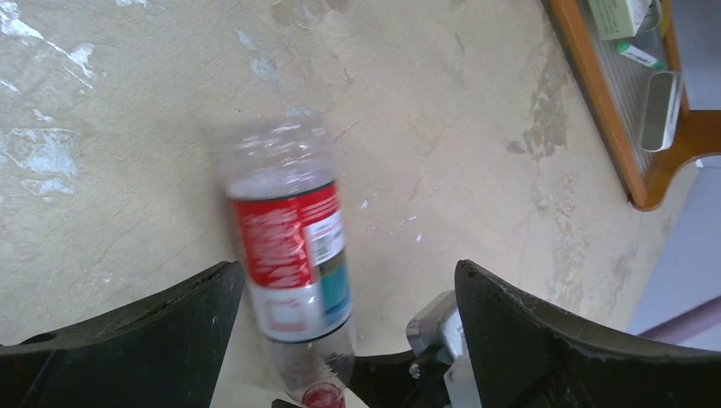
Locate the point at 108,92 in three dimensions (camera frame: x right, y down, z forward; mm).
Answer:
(-133, -60, 187)

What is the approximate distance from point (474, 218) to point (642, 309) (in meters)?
0.602

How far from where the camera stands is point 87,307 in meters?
0.201

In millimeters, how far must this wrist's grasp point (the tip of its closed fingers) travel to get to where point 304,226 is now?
64

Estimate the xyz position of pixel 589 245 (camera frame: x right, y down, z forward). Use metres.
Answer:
(0.331, 0.055, 0.537)

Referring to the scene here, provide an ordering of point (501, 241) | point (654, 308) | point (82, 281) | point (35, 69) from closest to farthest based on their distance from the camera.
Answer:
point (35, 69), point (82, 281), point (501, 241), point (654, 308)

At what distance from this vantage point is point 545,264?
476 millimetres

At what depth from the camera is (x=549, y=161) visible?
430 millimetres

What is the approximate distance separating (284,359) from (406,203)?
0.158 m

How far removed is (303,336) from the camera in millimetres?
221

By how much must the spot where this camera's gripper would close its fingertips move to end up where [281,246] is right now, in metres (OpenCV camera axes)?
(-0.040, -0.002, 0.056)

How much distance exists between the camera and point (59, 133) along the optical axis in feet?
0.588

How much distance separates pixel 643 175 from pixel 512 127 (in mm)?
353

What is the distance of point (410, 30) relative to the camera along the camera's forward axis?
0.927ft

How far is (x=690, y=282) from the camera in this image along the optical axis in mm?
703

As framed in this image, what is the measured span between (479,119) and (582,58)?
5.78 inches

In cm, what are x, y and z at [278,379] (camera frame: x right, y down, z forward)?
(-6.8, 13.3, 28.2)

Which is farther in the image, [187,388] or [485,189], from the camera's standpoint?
[485,189]

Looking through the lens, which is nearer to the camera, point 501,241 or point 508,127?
point 508,127

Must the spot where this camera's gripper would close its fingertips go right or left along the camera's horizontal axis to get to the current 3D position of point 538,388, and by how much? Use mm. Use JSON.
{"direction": "right", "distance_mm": 45}

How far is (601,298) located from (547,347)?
64.9 centimetres

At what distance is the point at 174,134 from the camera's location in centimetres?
20.8

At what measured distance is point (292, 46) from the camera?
235mm

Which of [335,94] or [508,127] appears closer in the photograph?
[335,94]

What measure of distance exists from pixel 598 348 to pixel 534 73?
0.381 metres

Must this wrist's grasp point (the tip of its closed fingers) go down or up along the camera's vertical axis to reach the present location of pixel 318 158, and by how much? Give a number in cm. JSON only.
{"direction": "up", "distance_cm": 5.9}

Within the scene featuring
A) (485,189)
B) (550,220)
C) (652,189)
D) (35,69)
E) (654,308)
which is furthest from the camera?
(654,308)
